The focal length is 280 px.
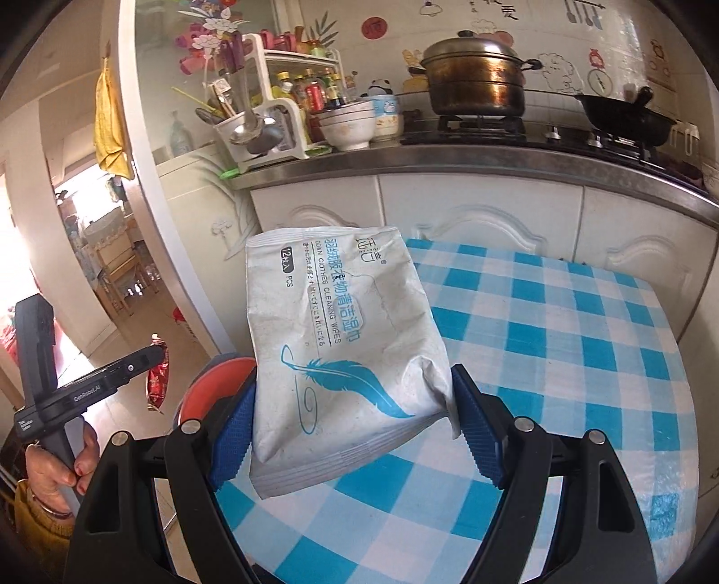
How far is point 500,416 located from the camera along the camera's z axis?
7.6 cm

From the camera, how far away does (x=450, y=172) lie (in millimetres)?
461

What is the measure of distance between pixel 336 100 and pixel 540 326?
788 mm

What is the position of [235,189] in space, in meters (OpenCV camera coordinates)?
(-0.392, -0.333, 0.747)

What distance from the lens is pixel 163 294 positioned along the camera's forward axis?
203.6cm

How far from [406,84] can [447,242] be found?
0.70 metres

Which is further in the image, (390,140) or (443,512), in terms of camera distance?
(390,140)

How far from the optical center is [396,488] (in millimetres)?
203

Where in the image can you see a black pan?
(625, 117)

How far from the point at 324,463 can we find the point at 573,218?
547mm

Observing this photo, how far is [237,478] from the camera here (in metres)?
0.22

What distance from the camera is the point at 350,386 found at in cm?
9.4

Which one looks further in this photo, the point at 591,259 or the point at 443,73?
the point at 443,73

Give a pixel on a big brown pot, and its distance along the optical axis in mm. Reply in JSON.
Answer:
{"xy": [477, 81], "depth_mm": 429}

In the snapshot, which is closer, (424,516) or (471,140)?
(424,516)

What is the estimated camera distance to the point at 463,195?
0.48 m

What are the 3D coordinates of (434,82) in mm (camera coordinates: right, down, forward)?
(175, -516, 499)

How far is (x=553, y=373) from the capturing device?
0.861ft

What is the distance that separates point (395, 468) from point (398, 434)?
16.9 centimetres
